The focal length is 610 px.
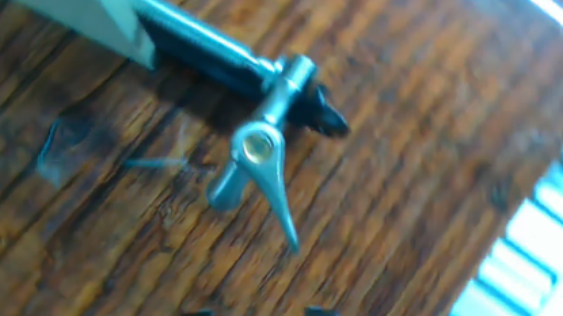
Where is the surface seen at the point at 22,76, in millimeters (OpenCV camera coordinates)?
(-193, -60, 453)

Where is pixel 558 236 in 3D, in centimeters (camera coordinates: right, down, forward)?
(22.0, 6.2, 49.4)

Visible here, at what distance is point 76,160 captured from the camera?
18.00 inches

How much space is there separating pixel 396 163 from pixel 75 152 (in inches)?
9.68

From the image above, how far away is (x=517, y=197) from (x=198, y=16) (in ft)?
0.941

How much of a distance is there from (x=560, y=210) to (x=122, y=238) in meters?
0.344

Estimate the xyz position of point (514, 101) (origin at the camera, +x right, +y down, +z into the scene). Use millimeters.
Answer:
(185, -45, 490)

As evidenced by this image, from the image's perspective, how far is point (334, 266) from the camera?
47.7 centimetres

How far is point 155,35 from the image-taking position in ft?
1.234

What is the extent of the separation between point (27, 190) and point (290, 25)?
0.767 ft

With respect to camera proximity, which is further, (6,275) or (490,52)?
(490,52)

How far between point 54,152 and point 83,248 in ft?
0.246

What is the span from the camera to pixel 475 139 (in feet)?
1.597

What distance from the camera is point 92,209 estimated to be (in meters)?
0.458

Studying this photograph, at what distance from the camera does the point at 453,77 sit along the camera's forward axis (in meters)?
0.485

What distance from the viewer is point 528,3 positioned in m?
0.490

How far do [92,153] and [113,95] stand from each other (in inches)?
1.83

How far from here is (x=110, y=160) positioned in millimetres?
460

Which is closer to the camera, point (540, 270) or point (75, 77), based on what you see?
point (75, 77)

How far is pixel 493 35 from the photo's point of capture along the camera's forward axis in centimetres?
48.8
